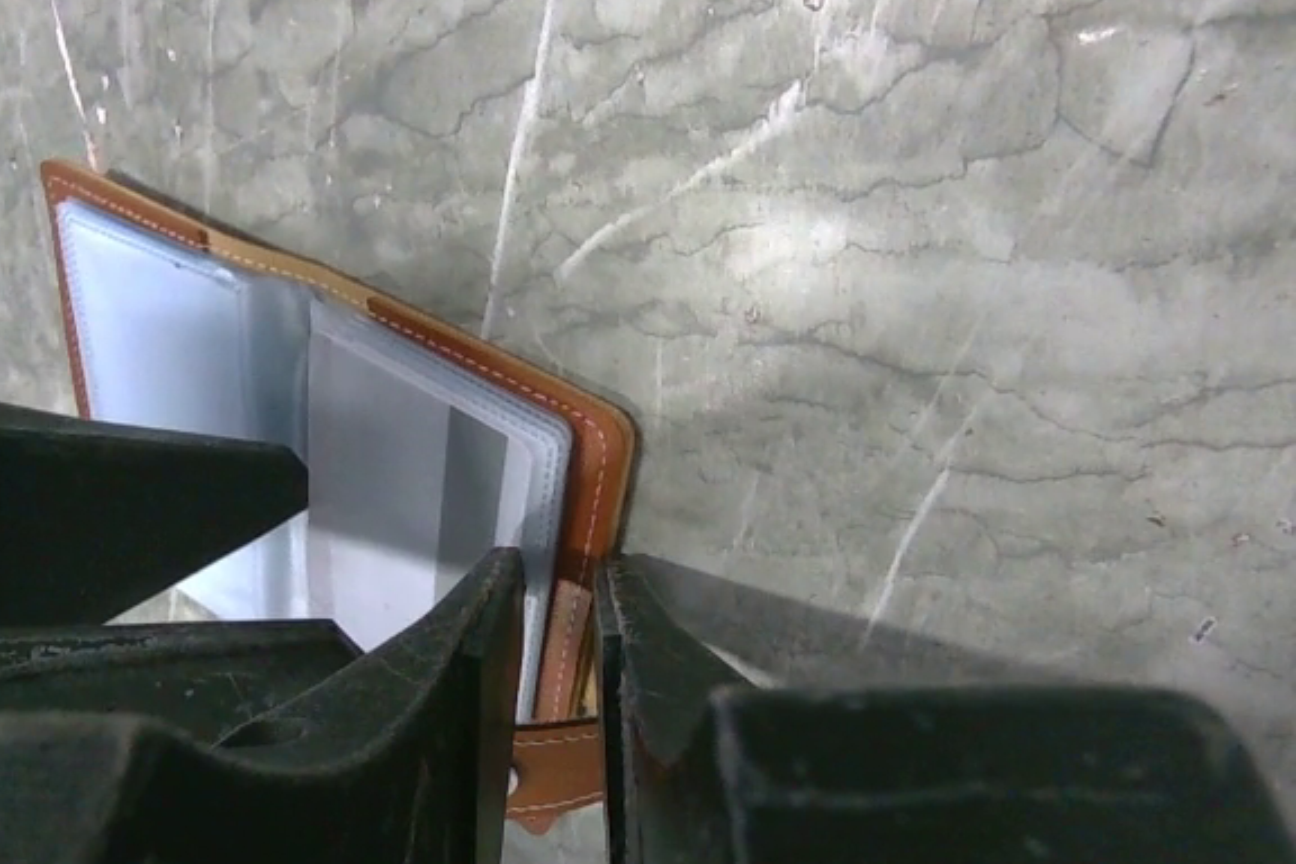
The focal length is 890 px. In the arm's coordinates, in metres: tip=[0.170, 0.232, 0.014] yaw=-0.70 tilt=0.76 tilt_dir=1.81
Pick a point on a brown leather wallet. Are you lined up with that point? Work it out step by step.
Brown leather wallet: pixel (559, 748)
Going straight down, the gripper lands at: (574, 559)
Offset right in the image: about -0.001 m
Offset up in the image: about -0.040 m
Image right, in the arm's axes = (cos(yaw), sin(yaw)) = (cos(-0.70), sin(-0.70)) = (0.765, -0.644)
Image up, in the arm's axes = (-sin(yaw), cos(yaw)) = (0.644, 0.765)
Move = offset right * image right + offset up * image up = -0.001 * (0.765, -0.644) + (-0.040) * (0.644, 0.765) = (-0.027, -0.030) m
Target = tip + move = (0.170, 0.232) + (-0.027, -0.030) = (0.143, 0.202) m
Length of the move = sqrt((-0.027)^2 + (-0.030)^2) = 0.040 m
Lined up (within 0.02 m)? 0.040 >= 0.02, so no
